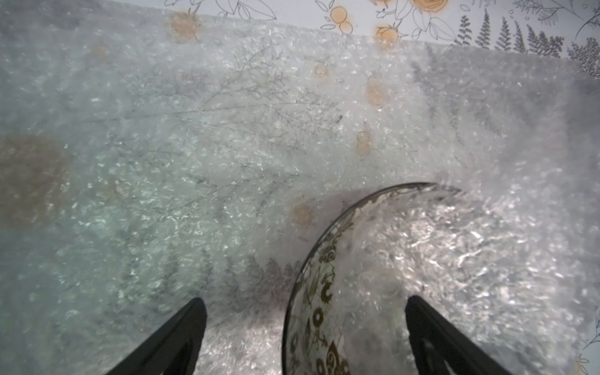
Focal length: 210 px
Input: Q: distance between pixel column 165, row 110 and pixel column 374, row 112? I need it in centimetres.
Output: Roughly 13.6 centimetres in a straight line.
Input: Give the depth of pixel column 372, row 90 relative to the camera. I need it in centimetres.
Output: Somewhere near 15.1 centimetres.
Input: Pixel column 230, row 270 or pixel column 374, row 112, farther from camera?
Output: Farther: pixel column 374, row 112
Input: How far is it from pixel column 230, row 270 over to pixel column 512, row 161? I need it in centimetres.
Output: 22.6 centimetres or so.
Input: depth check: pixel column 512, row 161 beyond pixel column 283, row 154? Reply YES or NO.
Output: YES
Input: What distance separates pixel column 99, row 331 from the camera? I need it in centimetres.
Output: Somewhere near 11.4 centimetres.
